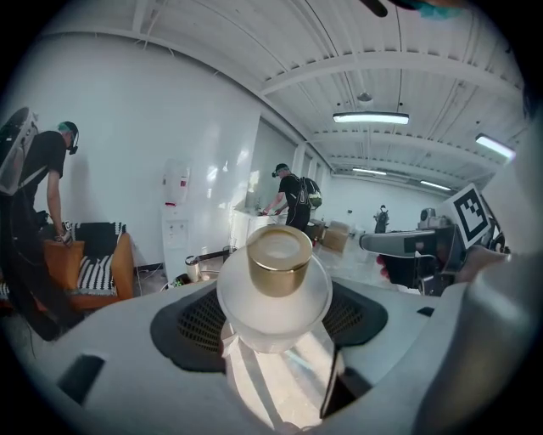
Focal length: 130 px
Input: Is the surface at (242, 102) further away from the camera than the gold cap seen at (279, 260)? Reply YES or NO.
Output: YES
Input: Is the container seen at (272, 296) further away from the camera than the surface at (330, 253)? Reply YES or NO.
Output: NO
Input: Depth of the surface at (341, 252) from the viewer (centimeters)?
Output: 294.7 centimeters
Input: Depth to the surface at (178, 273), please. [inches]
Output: 46.9 inches
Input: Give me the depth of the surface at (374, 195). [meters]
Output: 4.441 meters
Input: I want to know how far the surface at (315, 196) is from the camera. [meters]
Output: 1.614 meters
